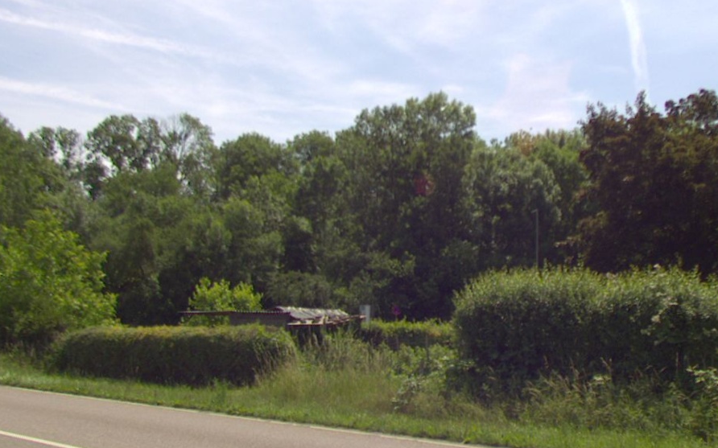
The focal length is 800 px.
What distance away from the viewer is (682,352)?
11357 millimetres

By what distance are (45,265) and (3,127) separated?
3023 cm

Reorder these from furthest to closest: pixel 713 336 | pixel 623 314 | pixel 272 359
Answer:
pixel 272 359 > pixel 623 314 > pixel 713 336

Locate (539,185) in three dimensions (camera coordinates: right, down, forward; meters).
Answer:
(12.92, -2.65, 57.04)

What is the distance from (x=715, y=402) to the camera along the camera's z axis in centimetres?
1035

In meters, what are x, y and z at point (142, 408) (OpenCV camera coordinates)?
(-3.98, 3.31, 14.73)

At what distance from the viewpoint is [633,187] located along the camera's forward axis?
115 feet

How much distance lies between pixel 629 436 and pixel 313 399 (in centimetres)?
671

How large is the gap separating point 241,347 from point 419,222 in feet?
130

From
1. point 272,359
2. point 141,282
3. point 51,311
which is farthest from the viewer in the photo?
point 141,282

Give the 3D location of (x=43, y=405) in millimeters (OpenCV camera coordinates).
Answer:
(-5900, 3330, 15128)

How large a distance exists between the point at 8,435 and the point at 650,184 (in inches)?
1259

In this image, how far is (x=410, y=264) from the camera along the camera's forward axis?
180ft

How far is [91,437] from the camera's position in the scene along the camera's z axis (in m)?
10.2

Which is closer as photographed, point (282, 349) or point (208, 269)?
point (282, 349)

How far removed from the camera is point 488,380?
13101 millimetres

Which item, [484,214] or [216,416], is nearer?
[216,416]

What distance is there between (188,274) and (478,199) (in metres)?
24.4

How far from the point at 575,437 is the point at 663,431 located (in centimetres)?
117

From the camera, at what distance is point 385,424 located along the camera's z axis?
441 inches

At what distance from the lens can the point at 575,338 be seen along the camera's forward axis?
1242 centimetres

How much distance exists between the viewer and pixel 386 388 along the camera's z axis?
46.7ft

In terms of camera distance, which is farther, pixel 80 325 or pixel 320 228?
pixel 320 228
